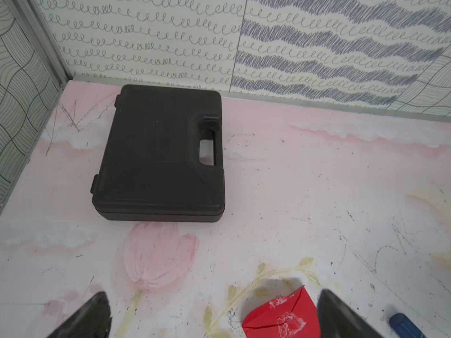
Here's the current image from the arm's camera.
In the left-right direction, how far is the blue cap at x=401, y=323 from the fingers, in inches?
10.3 inches right.

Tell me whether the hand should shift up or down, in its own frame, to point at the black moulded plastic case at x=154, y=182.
Down.

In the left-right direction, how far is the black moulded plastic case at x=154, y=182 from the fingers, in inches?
3.3 inches left.

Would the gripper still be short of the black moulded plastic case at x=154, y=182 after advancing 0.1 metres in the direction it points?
Yes.

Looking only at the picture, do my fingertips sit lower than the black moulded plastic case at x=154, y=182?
Yes.

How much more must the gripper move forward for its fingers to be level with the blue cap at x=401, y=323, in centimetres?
Around 12.1 centimetres.

